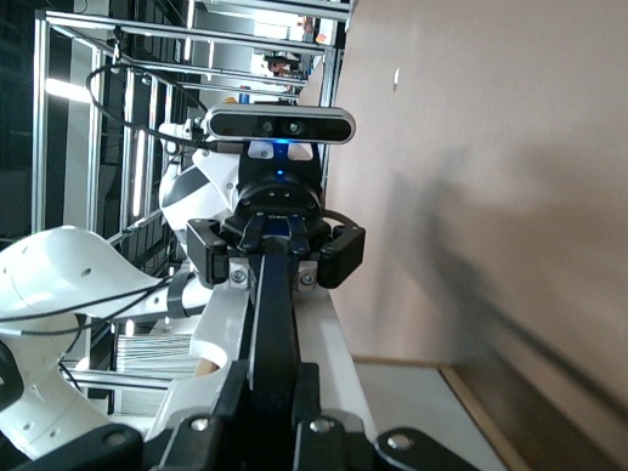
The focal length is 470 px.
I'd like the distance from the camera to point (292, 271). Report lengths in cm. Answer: 24.5 cm, roughly.
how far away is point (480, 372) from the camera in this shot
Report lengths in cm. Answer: Its depth is about 35.7 cm.
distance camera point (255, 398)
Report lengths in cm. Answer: Estimated at 14.0 cm.
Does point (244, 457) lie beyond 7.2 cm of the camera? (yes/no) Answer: yes
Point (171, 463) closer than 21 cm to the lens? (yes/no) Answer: yes
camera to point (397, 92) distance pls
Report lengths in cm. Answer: Approximately 67.6 cm.
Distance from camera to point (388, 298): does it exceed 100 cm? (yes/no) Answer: no
